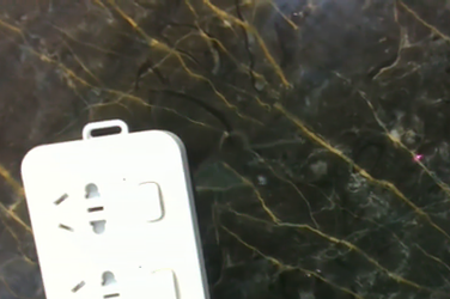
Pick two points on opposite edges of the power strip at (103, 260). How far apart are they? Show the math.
True span: about 7.4 cm
Opposite edges: (42, 273), (199, 241)
Apparent span = sqrt((199 - 42)^2 + (273 - 241)^2) = 160 px
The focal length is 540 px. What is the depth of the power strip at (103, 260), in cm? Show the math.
Depth = focal length * true span / apparent span = 540 * 7.4 / 160 = 25.0 cm
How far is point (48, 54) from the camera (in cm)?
27.1
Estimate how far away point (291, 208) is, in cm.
28.6
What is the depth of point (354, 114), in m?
0.282
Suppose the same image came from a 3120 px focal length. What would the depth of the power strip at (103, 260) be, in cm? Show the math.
Depth = focal length * true span / apparent span = 3120 * 7.4 / 160 = 144.3 cm
